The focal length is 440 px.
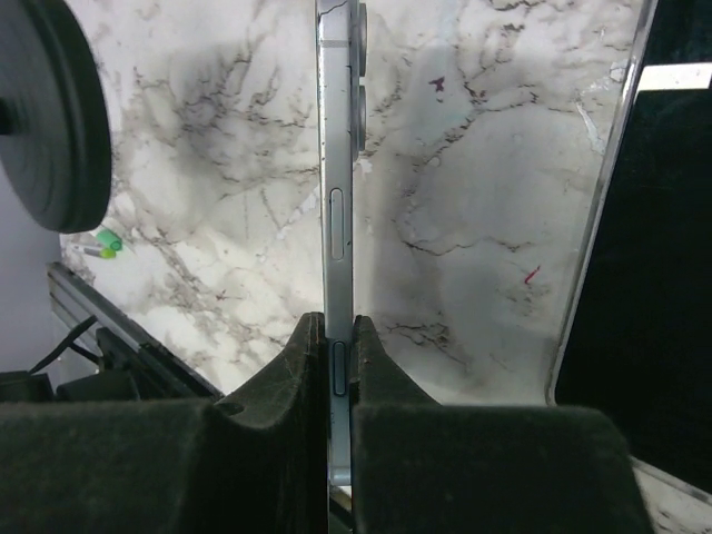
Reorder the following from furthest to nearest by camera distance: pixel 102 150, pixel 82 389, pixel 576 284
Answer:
pixel 82 389 > pixel 102 150 > pixel 576 284

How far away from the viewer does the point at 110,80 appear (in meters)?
0.355

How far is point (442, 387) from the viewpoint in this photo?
0.604 feet

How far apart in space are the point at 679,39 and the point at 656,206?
1.60 inches

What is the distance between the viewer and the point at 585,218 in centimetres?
13.4

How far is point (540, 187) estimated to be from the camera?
0.470 feet

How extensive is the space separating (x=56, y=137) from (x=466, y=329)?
18.7cm

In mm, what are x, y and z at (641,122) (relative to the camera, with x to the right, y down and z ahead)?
(74, -39, 114)

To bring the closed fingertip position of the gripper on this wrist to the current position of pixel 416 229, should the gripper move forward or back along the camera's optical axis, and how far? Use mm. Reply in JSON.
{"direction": "forward", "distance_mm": 30}

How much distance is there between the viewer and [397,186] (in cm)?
18.2

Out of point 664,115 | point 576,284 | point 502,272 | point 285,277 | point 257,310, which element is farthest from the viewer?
point 257,310

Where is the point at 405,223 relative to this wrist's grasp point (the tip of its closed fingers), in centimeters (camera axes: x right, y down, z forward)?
(2.5, -3.9, 3.3)

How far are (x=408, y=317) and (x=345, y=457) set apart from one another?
0.252 ft

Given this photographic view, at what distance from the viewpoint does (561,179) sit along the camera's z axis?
13.8 cm

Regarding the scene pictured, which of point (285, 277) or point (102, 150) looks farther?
point (285, 277)

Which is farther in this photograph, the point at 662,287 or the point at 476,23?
the point at 476,23

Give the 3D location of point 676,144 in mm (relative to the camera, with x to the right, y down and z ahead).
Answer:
(81, -32, 109)

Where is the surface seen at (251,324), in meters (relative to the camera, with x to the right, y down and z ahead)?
(-0.068, 0.034, 0.274)

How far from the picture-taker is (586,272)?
129mm

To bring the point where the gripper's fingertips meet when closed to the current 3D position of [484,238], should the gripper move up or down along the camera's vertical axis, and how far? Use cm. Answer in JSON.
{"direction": "up", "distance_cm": 3.1}

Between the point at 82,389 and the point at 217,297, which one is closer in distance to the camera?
the point at 217,297

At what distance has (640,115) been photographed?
0.114 m

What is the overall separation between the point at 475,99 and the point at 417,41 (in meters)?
0.034

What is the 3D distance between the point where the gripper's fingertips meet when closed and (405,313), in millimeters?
49

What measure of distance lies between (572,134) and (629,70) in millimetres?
23

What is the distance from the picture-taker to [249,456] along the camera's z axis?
4.6 cm

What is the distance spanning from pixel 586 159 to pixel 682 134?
0.027 meters
